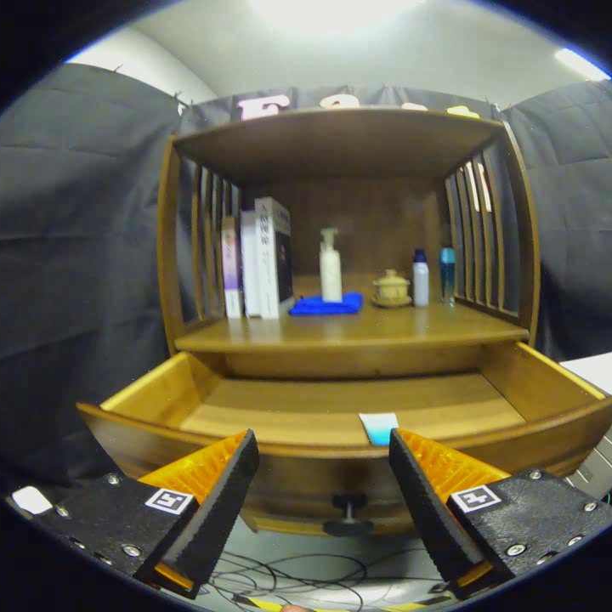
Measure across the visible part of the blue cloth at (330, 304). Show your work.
Physical size: about 14.3 cm
Opposite edges: (291, 309), (361, 301)
Apparent size = sqrt((361 - 291)^2 + (309 - 301)^2) = 70 px
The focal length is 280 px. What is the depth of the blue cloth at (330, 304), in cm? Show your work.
Depth = focal length * physical size / apparent size = 280 * 14.3 / 70 = 57.2 cm
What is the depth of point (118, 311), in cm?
79.3
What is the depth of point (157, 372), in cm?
31.2
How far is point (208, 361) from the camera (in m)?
0.45
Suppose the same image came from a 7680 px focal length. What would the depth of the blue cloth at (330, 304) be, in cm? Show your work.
Depth = focal length * physical size / apparent size = 7680 * 14.3 / 70 = 1568.9 cm
